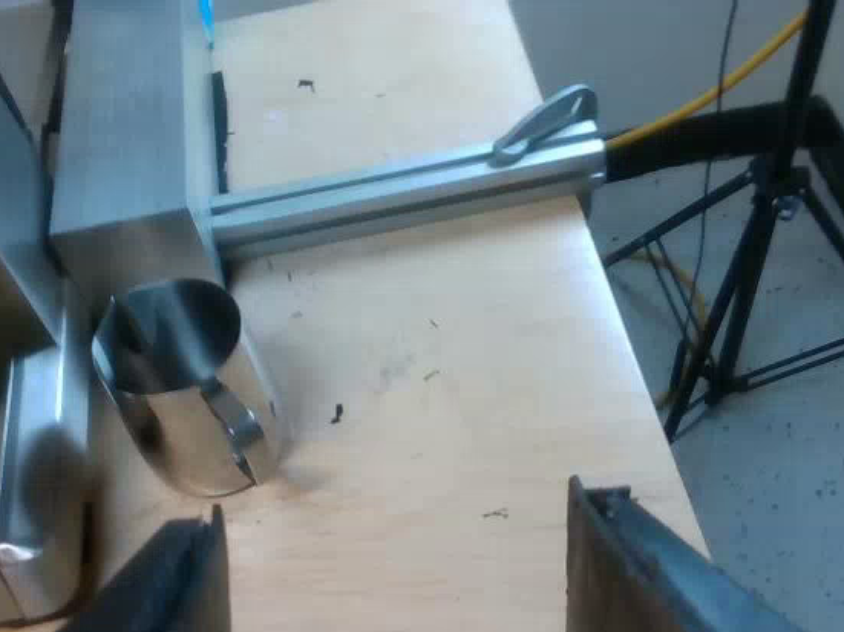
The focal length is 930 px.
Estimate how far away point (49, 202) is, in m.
0.548
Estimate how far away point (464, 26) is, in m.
0.696
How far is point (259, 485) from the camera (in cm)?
48.4
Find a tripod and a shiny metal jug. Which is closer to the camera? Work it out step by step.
Tripod: at (781, 184), depth ≈ 101.8 cm
Shiny metal jug: at (210, 424), depth ≈ 43.8 cm
Comparison: 43.8 < 101.8
Answer: shiny metal jug
